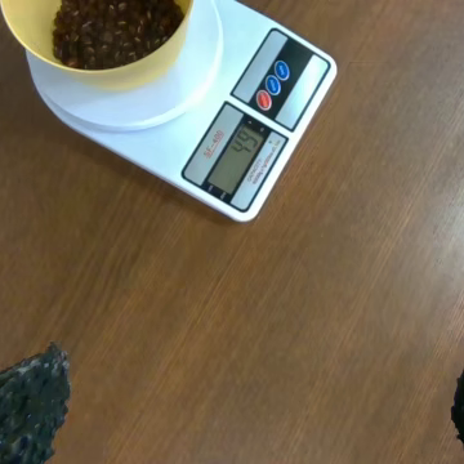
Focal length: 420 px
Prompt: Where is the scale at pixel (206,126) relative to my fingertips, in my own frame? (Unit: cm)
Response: left: 5cm / up: 1cm / forward: 24cm

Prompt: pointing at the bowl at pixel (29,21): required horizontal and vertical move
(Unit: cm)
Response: left: 15cm / up: 8cm

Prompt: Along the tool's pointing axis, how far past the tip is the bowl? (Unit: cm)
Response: around 23cm

